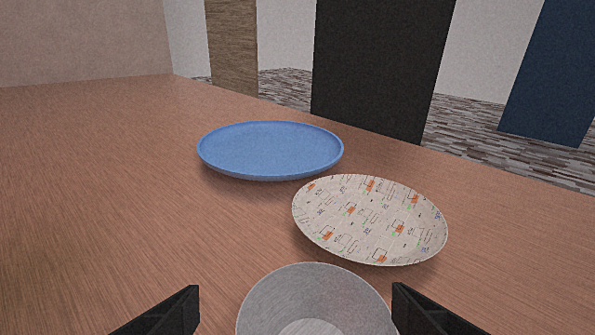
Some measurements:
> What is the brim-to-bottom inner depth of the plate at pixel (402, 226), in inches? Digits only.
0.6
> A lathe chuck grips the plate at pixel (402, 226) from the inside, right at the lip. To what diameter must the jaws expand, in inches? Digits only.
6.3
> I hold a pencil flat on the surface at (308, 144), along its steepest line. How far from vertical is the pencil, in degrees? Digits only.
90
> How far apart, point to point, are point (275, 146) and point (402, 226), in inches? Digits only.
10.3
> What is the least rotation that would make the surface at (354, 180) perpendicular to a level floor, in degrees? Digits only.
53
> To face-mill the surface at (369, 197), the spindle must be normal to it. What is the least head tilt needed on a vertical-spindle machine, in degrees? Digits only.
2
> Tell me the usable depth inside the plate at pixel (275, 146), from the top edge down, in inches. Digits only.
0.6
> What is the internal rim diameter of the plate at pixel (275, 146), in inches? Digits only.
9.0
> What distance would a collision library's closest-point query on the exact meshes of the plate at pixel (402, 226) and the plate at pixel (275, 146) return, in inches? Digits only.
0.7
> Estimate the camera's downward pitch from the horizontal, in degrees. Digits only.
27
